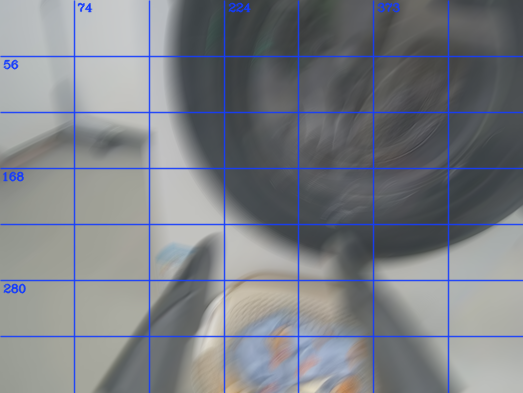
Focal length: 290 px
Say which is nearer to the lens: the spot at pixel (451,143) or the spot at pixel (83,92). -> The closer one is the spot at pixel (451,143).
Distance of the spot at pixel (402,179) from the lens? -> I'd say 0.331 metres.
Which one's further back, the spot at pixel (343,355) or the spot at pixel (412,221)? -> The spot at pixel (343,355) lies farther out.
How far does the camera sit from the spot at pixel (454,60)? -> Roughly 0.279 metres from the viewpoint.
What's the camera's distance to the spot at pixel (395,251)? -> Roughly 0.324 metres from the viewpoint.
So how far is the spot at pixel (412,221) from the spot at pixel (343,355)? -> 0.218 metres or so.
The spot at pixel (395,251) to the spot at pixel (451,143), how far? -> It's about 0.132 metres.
